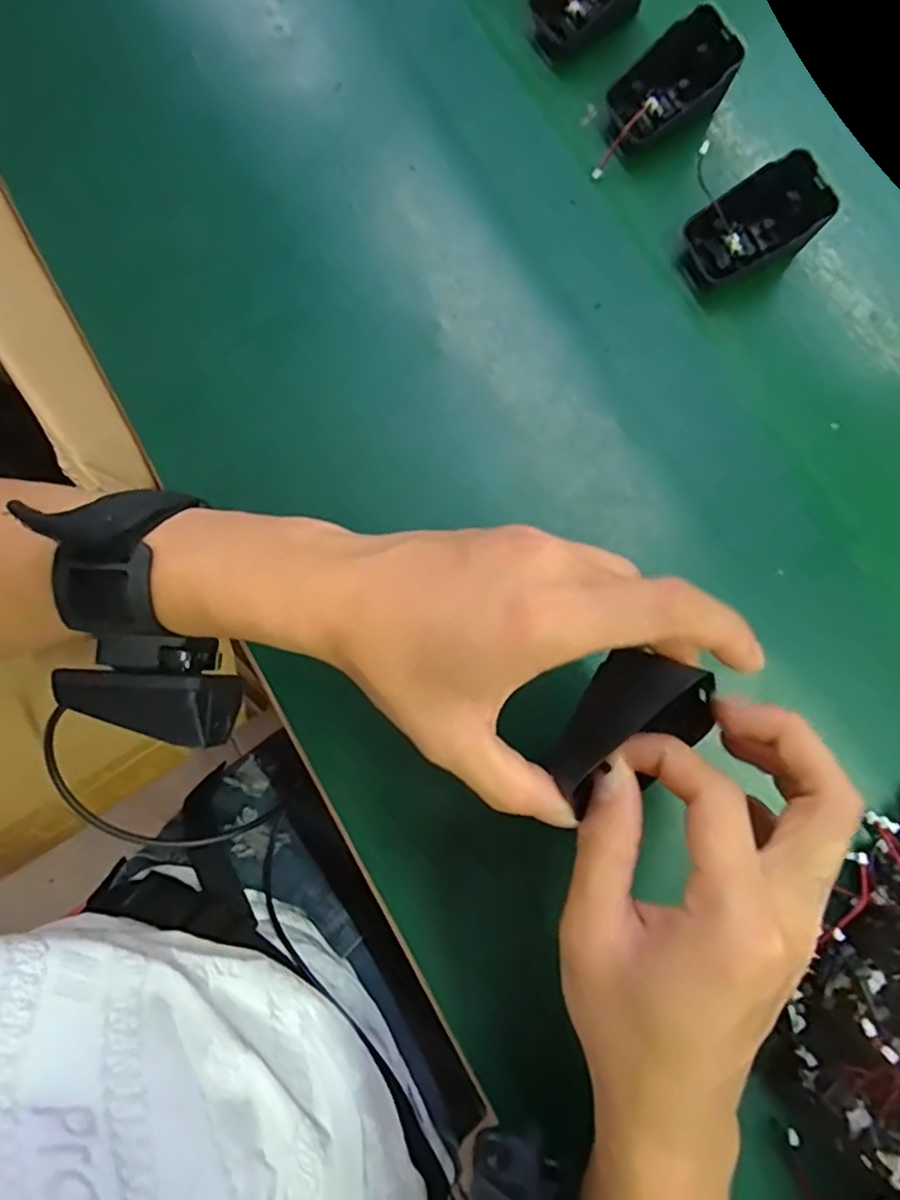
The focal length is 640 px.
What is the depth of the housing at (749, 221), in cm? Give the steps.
Edge pixels: (684, 275), (823, 178)
True size ≈ 9.3 cm
Apparent size = √((823 - 684)² + (275 - 178)²) = 169 px
Depth = focal length · true size / apparent size = 640 · 9.3 / 169 = 35.2 cm
